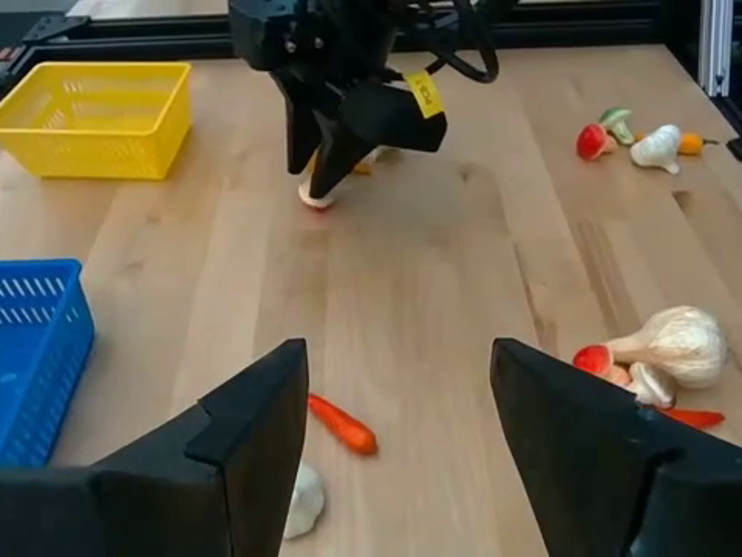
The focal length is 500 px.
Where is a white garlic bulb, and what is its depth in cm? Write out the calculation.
Pixel: (654, 152)
Edge pixels: (655, 166), (656, 129)
Span in pixels = √((656 - 655)² + (166 - 129)²) = 37 px
Physical span ≈ 3.0 cm
Distance = focal length × physical span / span in pixels = 500 × 3.0 / 37 = 40.5 cm
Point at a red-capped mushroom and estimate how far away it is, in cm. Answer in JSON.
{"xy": [595, 144], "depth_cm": 43.0}
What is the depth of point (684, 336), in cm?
28.0
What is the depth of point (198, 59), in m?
0.579
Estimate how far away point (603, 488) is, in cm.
6.7
